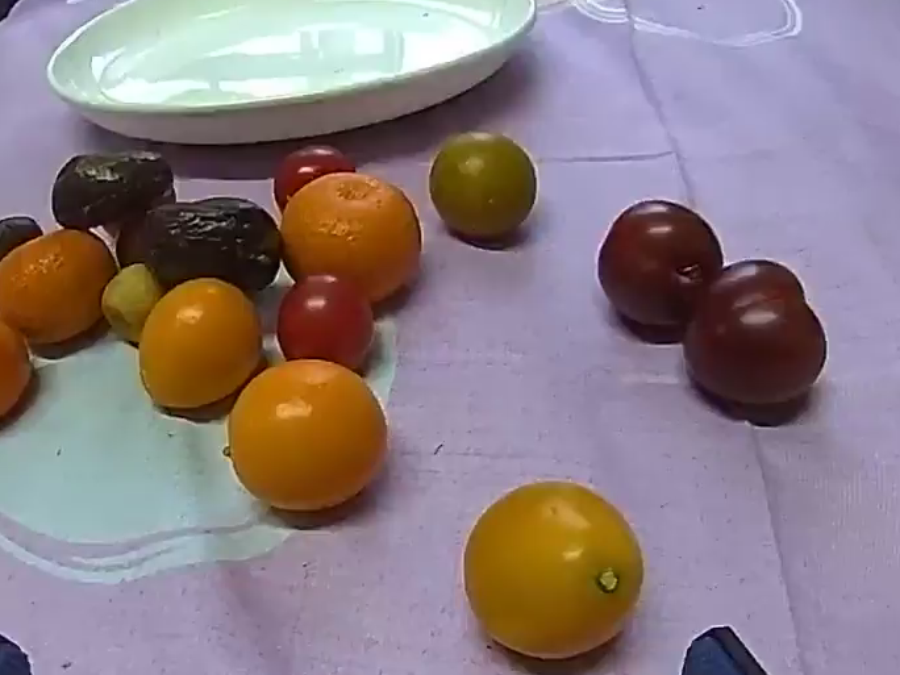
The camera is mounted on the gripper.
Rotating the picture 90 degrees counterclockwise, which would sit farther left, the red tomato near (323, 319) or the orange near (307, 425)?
the red tomato
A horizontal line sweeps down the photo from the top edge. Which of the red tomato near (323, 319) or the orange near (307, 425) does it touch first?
the red tomato
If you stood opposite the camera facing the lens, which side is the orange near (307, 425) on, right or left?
right
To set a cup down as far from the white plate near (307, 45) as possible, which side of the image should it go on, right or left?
right
